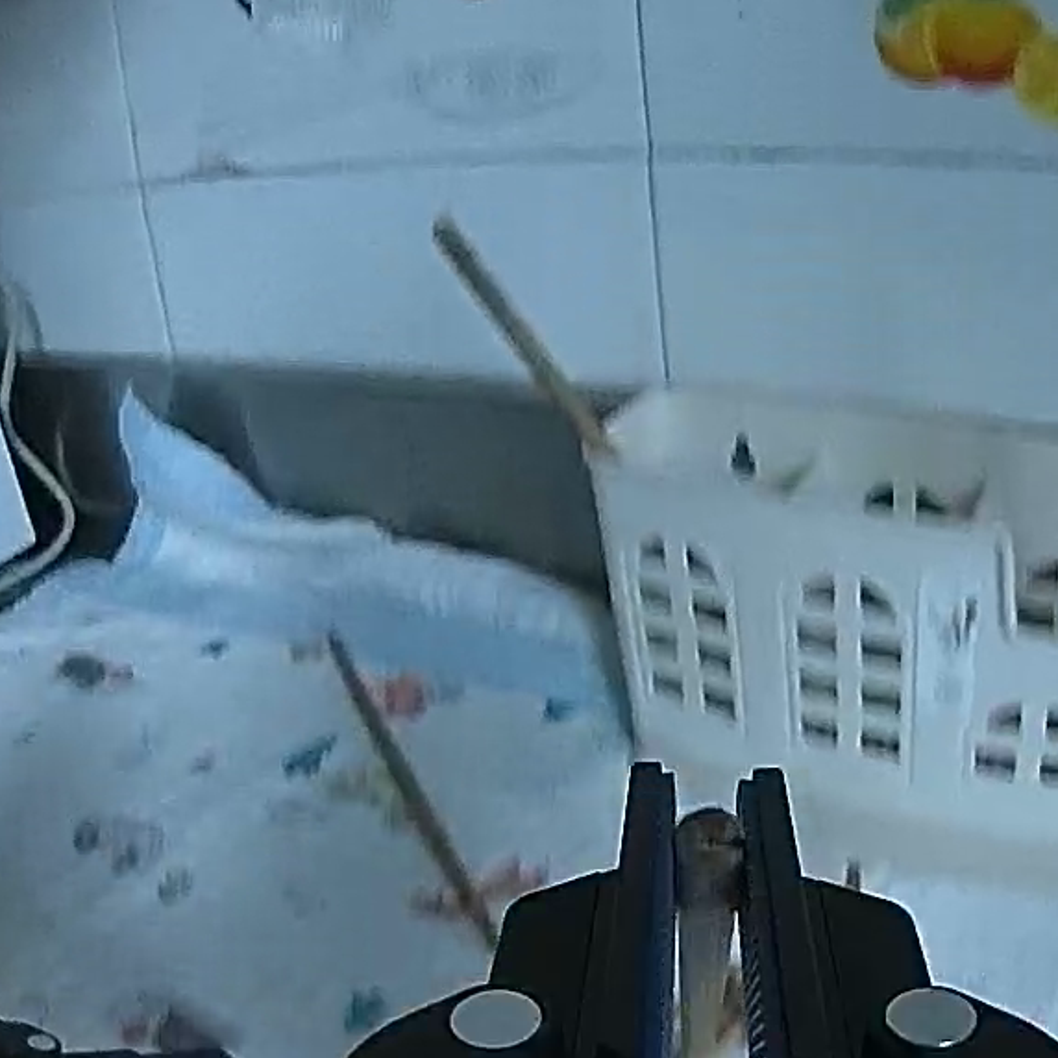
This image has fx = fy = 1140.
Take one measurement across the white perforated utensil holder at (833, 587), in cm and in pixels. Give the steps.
Real size: about 14.5 cm
Opposite edges: (849, 823), (897, 412)
Size in pixels = sqrt((897 - 849)^2 + (823 - 412)^2) = 414 px
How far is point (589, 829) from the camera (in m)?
0.421
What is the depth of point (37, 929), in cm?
37.0
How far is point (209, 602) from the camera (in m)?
0.589
